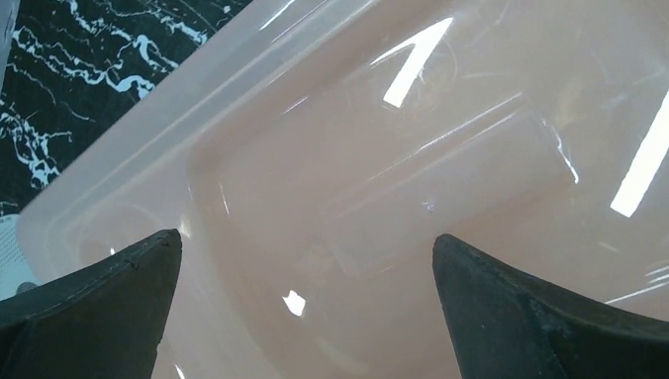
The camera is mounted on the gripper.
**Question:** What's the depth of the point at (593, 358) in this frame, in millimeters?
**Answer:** 67 mm

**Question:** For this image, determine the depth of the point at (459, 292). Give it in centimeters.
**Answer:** 12.4 cm

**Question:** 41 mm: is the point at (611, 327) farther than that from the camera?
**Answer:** Yes

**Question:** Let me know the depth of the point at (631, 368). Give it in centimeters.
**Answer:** 5.9 cm

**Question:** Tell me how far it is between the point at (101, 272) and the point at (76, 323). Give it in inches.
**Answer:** 0.7 in

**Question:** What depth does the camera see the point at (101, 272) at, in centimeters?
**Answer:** 9.9 cm

